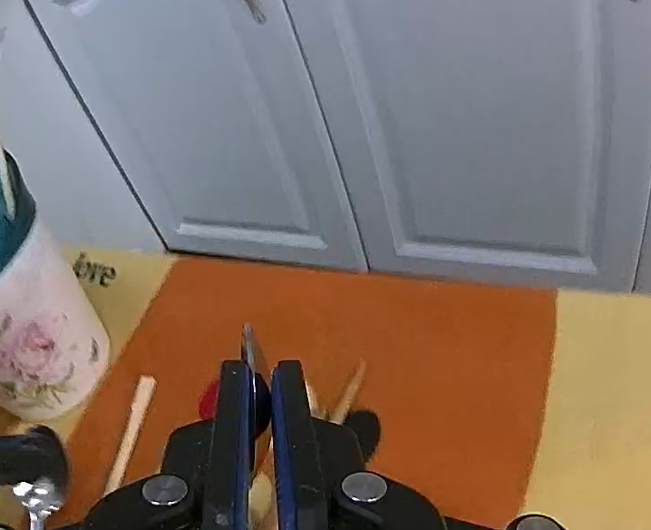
> Let me know the depth of the point at column 305, row 462. In cm, please.
8.6 centimetres
> How far into the scene is the point at column 501, row 260, counting from the camera (cm)?
83.0 centimetres
> Check which of the point at column 272, row 152 and the point at column 48, row 265 is farther from the camera.
the point at column 272, row 152
> please estimate depth for the point at column 426, row 327
In cm, please.
30.4 centimetres
> Which is further into the scene, the point at column 353, row 50 or the point at column 553, row 460?
the point at column 353, row 50
> Can you measure the point at column 272, row 152 to the point at column 353, row 50 (cm)?
24.1 centimetres
> Kindly provide the distance between the point at column 305, row 462 and the point at column 48, row 265. In cm, please.
25.1 centimetres
